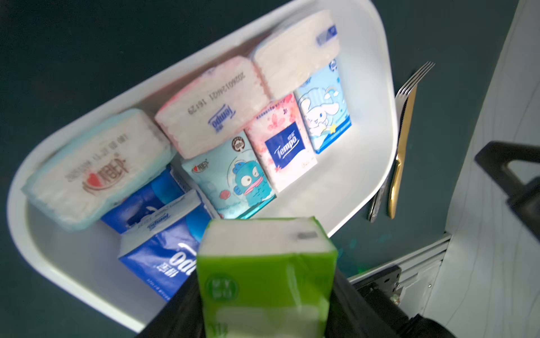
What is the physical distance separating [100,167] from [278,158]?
0.393ft

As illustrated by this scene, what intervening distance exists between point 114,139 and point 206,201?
72 mm

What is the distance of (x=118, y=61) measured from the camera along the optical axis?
0.128 metres

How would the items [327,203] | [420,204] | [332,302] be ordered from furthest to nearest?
[420,204] > [327,203] > [332,302]

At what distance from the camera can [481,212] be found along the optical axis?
39.8cm

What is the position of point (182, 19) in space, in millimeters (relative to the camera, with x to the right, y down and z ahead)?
(-61, -98, 136)

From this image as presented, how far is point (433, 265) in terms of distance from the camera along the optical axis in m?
0.455

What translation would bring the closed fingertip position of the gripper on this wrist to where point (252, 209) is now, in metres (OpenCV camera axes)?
(-0.014, -0.013, 0.073)

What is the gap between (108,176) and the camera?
4.27 inches

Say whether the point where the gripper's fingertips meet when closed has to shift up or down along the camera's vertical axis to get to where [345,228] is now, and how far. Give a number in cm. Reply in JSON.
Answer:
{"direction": "down", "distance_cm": 3.8}

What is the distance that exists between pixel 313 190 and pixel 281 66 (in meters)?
0.124

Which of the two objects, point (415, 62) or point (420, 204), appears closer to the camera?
point (415, 62)

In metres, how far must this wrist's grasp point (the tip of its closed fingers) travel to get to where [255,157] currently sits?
0.084

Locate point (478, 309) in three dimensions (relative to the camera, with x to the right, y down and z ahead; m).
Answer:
(0.480, 0.310, 0.429)

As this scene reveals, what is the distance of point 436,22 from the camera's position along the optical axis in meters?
0.241

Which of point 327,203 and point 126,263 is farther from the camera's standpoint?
point 327,203

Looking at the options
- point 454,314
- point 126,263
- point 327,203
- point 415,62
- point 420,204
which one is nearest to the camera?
point 126,263

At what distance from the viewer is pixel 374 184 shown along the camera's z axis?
196mm

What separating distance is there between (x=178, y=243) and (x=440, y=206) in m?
0.496

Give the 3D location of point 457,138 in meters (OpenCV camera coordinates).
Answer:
(0.344, -0.044, 0.342)

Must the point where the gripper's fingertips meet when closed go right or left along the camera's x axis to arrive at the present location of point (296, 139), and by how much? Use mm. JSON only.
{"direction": "right", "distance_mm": 26}

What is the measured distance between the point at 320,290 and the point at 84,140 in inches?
5.39

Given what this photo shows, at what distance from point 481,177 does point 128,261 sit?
0.585 m

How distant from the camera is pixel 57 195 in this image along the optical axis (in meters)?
0.100

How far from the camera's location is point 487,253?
406mm

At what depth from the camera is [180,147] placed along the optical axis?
0.382 feet

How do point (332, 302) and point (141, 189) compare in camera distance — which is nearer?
point (332, 302)
